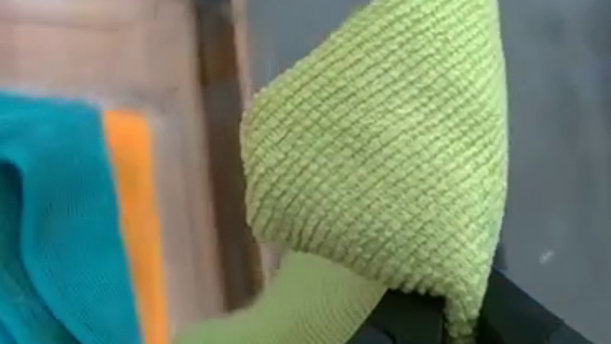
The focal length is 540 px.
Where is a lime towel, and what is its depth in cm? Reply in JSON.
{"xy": [383, 162], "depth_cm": 8.8}
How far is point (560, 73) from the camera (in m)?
2.038
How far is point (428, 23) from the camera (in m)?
0.090
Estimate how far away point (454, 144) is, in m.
0.089
